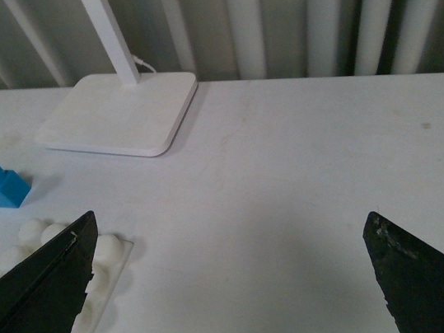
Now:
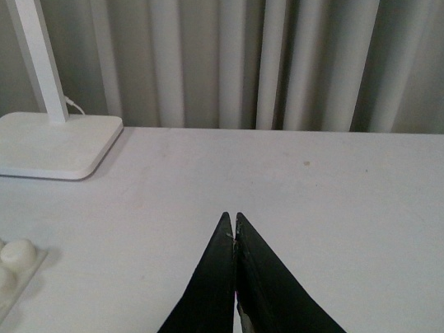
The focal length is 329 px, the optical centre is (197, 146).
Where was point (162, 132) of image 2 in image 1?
[241, 86]
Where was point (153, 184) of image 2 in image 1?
[234, 159]
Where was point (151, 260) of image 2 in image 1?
[236, 258]
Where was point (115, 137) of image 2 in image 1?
[190, 98]
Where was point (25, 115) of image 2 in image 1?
[99, 78]
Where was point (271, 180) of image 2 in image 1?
[376, 153]
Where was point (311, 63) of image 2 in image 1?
out of view
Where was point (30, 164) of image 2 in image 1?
[109, 140]
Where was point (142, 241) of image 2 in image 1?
[226, 234]
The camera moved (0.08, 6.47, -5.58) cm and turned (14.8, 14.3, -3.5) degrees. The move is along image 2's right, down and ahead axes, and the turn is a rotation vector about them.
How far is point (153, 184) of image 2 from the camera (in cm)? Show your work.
Same point in image 1: (234, 159)
Lens distortion: small
Without the rotation = (234, 159) rotated by (-14.8, -14.3, 3.5) degrees = (147, 247)
Disparity in y = 247 − 184 = 63 px
Pixels from centre = 247 − 146 = 101 px
Depth = (focal length × move down − pixels from centre × move ahead) ÷ disparity = (329 × 6.47 − 101 × (-5.58)) ÷ 63 = (2128.63 − (-563.58)) ÷ 63 = 2692.21 ÷ 63 = 42.7 cm
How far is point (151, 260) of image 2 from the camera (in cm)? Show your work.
Same point in image 1: (236, 258)
Lens distortion: small
Without the rotation = (236, 258) rotated by (-14.8, -14.3, 3.5) degrees = (142, 366)
Disparity in y = 366 − 260 = 106 px
Pixels from centre = 366 − 146 = 220 px
Depth = (focal length × move down − pixels from centre × move ahead) ÷ disparity = (329 × 6.47 − 220 × (-5.58)) ÷ 106 = (2128.63 − (-1227.6)) ÷ 106 = 3356.23 ÷ 106 = 31.7 cm
